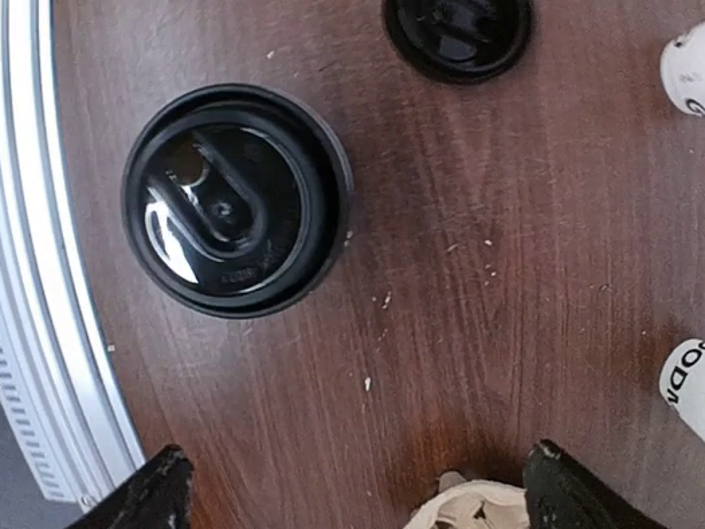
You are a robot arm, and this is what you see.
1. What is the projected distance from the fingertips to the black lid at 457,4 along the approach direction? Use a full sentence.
The forward offset of the black lid at 457,4 from the gripper's fingertips along the gripper's axis is 21.8 centimeters.
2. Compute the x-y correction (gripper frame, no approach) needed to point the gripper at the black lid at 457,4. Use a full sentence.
The sideways and vertical offset from the gripper's axis to the black lid at 457,4 is 6.1 centimeters right and 11.2 centimeters up.
